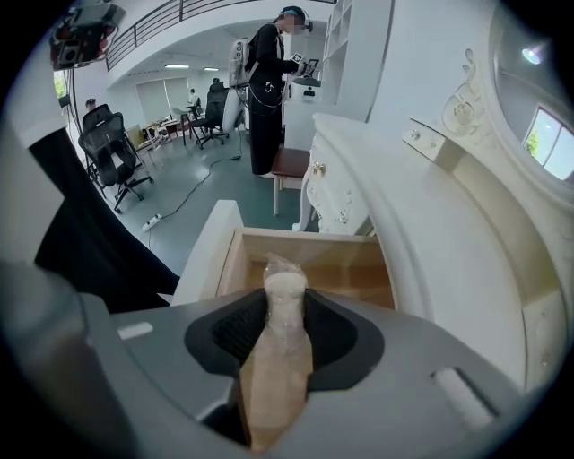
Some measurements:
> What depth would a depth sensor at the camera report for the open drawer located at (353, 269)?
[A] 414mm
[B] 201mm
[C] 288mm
B
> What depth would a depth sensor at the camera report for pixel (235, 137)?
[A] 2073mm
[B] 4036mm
A
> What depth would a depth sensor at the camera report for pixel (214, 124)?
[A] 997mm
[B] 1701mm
B
